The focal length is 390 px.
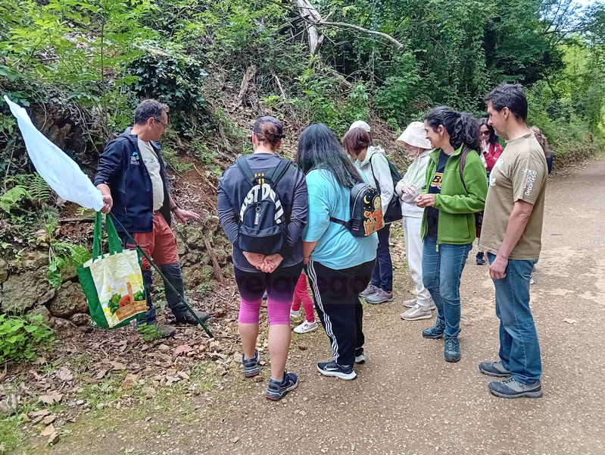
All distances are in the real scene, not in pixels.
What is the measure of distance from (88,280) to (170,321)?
1368 mm

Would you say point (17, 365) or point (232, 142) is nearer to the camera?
point (17, 365)

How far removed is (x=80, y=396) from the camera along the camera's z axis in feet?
10.0

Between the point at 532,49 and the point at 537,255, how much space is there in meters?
13.9

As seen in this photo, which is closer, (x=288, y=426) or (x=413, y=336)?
(x=288, y=426)

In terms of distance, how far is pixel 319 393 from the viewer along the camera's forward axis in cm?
316

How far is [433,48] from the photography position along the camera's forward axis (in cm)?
1241

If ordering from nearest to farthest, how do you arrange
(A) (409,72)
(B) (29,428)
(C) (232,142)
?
(B) (29,428)
(C) (232,142)
(A) (409,72)

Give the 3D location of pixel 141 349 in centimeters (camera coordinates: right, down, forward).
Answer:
(-153, 115, 368)

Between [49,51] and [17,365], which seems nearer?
[17,365]

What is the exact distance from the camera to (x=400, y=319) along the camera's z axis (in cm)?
445

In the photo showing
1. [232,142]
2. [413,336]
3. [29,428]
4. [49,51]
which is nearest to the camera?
[29,428]

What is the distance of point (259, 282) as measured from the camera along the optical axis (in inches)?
117

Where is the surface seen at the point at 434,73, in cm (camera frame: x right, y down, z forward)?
(410, -477, 1207)

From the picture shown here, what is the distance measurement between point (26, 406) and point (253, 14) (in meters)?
8.86

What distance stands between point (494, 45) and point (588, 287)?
11597 mm

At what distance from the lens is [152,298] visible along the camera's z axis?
4305mm

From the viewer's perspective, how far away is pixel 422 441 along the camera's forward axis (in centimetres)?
264

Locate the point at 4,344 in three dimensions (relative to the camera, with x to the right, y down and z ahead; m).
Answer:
(-2.42, 0.95, 3.15)

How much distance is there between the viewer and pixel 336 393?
316 cm

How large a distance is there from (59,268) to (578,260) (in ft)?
23.3

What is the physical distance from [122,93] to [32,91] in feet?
4.87

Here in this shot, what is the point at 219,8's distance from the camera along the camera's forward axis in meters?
9.26
